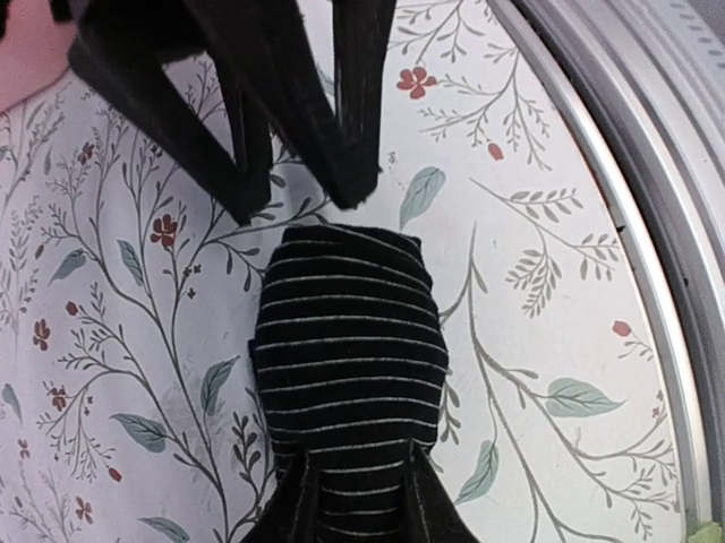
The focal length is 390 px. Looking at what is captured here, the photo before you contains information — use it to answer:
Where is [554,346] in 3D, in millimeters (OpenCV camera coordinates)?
(71, 29, 127)

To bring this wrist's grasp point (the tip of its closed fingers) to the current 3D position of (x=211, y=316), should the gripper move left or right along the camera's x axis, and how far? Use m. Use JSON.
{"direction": "left", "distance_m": 0.059}

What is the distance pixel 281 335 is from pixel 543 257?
0.331 feet

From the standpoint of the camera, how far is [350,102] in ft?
0.292

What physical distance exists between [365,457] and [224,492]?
0.288 feet

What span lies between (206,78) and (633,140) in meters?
0.220

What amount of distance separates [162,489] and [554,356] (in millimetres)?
165

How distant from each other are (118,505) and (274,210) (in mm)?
154

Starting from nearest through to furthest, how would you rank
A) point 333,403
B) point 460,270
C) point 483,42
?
point 333,403
point 460,270
point 483,42

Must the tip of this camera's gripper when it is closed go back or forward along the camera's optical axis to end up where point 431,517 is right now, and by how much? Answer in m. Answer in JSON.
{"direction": "back", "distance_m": 0.034}

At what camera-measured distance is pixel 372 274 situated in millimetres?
94

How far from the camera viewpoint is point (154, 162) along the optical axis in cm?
16.8

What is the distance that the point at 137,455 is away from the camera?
0.439ft

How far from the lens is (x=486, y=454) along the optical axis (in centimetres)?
12.1

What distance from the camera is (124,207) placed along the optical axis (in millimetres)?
164

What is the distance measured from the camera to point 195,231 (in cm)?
15.5

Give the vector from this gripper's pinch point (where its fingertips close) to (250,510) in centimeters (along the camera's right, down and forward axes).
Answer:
(-4.2, 4.3, 3.1)

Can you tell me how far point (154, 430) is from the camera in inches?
5.35

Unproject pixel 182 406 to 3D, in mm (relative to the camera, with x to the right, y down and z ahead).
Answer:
(-71, 57, 137)

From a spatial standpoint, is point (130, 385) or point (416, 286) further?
point (130, 385)

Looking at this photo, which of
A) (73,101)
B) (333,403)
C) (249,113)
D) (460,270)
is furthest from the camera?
(73,101)

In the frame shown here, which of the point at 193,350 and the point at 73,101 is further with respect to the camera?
the point at 73,101

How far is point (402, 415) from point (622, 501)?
11.2 centimetres

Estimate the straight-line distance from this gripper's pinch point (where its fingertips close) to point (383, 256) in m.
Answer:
0.055

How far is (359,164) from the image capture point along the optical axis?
0.091 m

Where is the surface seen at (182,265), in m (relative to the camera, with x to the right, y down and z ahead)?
(-0.075, 0.000, 0.152)

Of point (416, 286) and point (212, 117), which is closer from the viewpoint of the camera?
point (416, 286)
